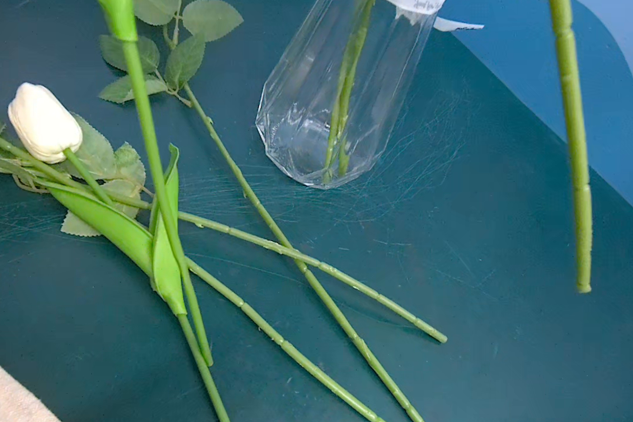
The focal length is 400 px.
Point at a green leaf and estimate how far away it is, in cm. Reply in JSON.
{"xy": [213, 17], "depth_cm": 35.4}
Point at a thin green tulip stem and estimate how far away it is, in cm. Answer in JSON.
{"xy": [185, 326], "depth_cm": 22.9}
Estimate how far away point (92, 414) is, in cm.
19.8
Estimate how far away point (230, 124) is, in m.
0.329
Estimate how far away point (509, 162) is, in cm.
44.5
